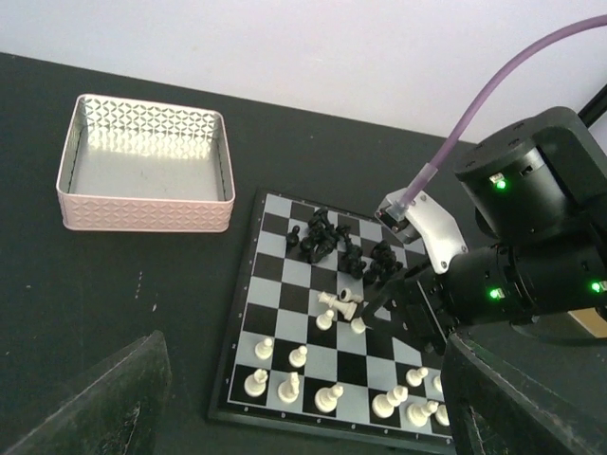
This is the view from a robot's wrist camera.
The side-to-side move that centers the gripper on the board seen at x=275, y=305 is 3.4 cm left.
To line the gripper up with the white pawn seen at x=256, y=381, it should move 4.2 cm left and 16.9 cm down.
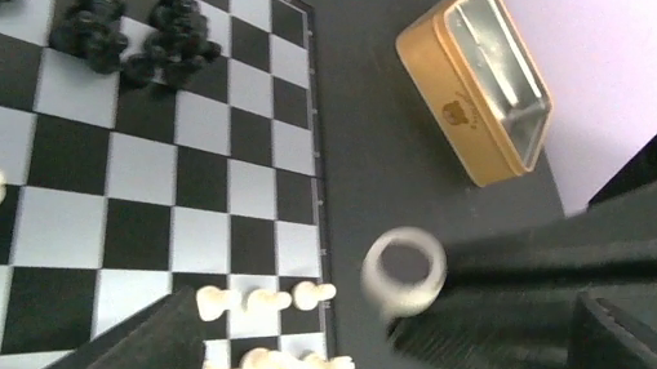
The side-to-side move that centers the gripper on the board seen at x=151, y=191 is 11.2 cm left.
